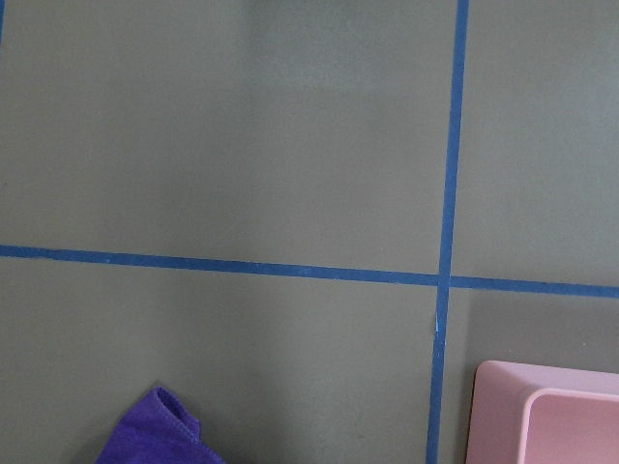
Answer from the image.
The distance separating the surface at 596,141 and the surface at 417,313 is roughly 22 centimeters.
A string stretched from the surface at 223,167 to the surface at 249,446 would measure 24 centimeters.
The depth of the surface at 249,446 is 38 centimeters.
